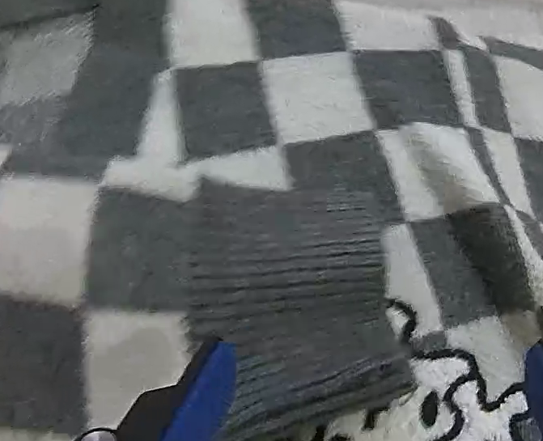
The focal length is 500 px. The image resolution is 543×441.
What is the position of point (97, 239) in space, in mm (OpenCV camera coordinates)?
(-67, 7, 183)

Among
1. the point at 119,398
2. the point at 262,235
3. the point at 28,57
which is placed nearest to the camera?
the point at 119,398

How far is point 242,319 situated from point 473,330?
86 millimetres

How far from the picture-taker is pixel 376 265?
0.604 ft

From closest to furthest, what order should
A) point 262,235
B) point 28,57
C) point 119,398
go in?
point 119,398
point 262,235
point 28,57

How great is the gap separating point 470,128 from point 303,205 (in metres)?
0.087

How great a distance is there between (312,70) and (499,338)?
0.143m

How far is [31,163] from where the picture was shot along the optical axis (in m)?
0.196

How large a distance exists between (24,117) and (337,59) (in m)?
0.150

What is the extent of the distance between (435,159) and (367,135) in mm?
31

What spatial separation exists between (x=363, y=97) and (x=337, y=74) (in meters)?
0.017

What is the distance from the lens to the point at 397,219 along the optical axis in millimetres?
192

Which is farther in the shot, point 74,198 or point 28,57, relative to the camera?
point 28,57

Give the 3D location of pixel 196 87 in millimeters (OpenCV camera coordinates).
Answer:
(-35, -58, 214)

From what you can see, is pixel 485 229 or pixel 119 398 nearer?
pixel 119 398

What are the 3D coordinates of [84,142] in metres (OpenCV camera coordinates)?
(-0.081, -0.032, 0.200)

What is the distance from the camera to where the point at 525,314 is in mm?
173

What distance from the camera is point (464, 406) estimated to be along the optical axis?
0.533 feet

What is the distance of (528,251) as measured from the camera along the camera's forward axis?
0.183 meters

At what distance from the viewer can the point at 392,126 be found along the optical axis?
8.28 inches

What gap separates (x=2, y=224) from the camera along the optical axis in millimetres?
183

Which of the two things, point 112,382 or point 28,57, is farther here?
point 28,57

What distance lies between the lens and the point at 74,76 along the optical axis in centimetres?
21.5
